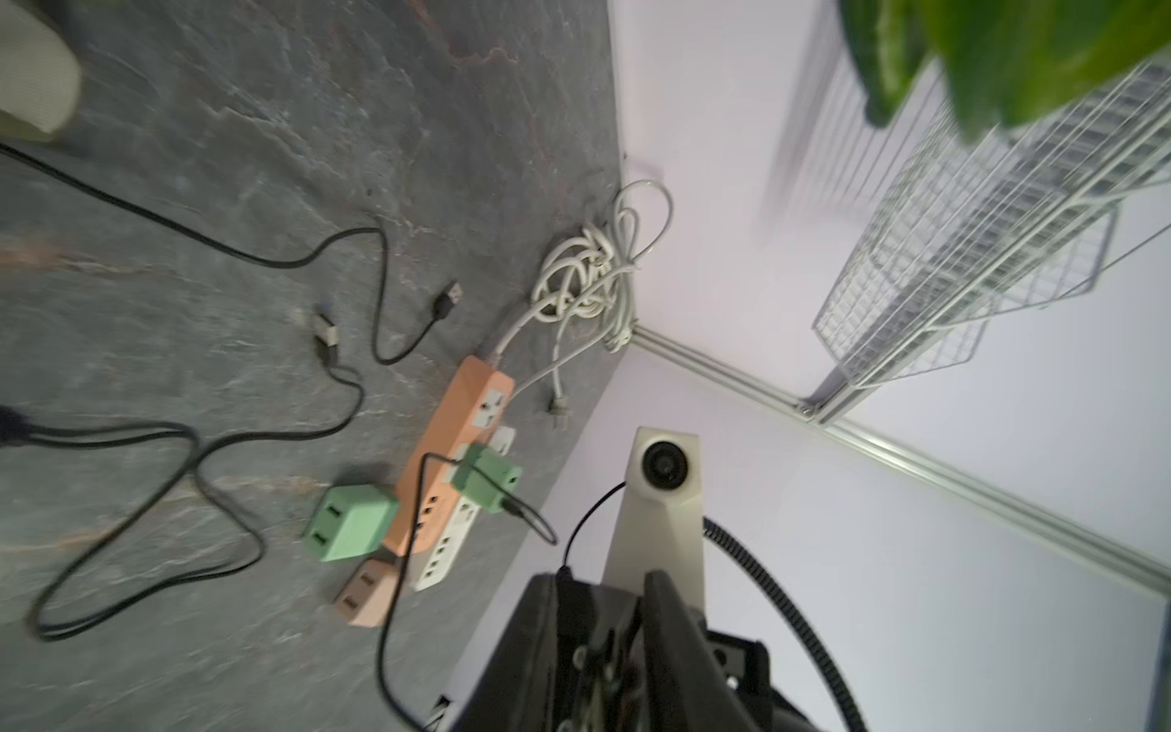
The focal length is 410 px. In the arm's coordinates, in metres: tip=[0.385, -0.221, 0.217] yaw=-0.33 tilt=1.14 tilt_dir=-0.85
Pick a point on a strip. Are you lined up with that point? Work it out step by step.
Strip: at (455, 431)
Spot straight below the gripper: (116, 292)
Gap right in the image ≈ 0.073 m
Gap up in the image ≈ -0.200 m
Image right, in the arm's axes = (cos(yaw), sin(yaw)) = (cos(-0.33), sin(-0.33)) = (0.946, -0.324)
Image up, in the arm's axes = (-sin(yaw), cos(yaw)) = (0.324, 0.946)
Move = gap right × image right + gap up × image up = 0.073 × (0.946, -0.324) + (-0.200) × (0.324, 0.946) = (0.004, -0.213) m
New position = tip + move = (0.385, -0.221) + (0.004, -0.213) = (0.389, -0.434) m
Length of the move = √(0.004² + (-0.213)²) = 0.213 m
Lined up (within 0.02 m)? 0.213 ≥ 0.02, so no
